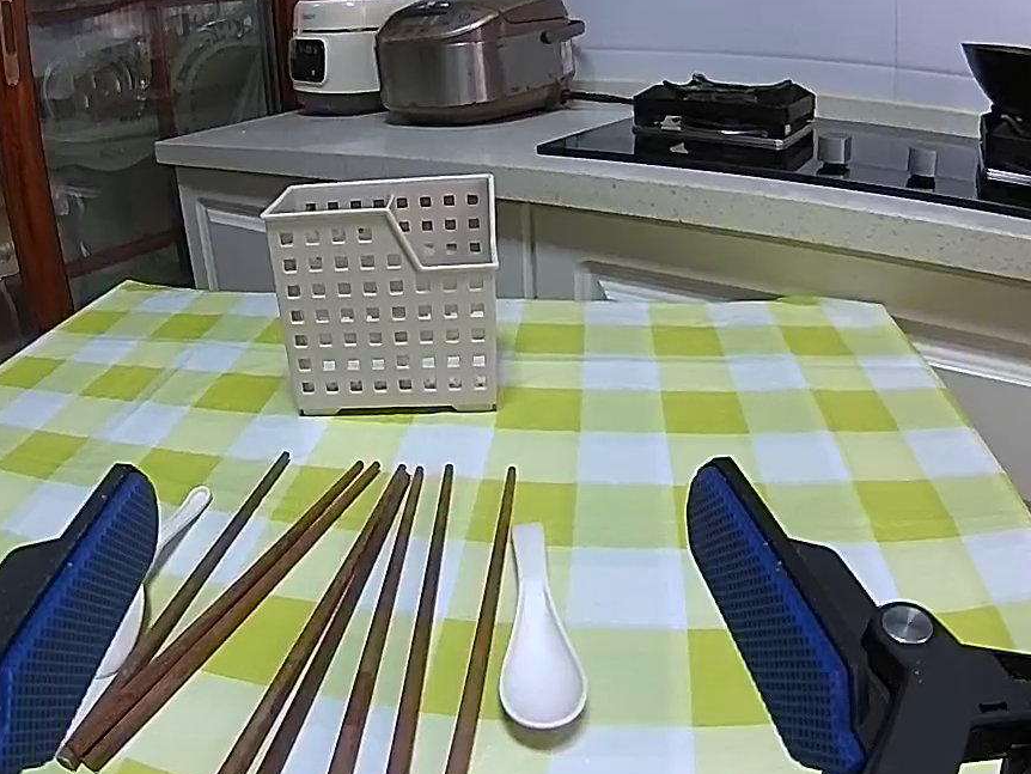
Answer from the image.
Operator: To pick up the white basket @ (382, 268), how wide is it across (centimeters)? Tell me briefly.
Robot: The white basket @ (382, 268) is approximately 14.1 cm in width.
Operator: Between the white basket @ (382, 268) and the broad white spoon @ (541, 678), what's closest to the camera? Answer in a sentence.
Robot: Checking the white basket @ (382, 268) against the broad white spoon @ (541, 678), the one with less depth is the broad white spoon.
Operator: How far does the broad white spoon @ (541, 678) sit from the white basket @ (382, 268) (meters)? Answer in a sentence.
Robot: Taking depth into account, the white basket @ (382, 268) and the broad white spoon @ (541, 678) are 0.272 m apart.
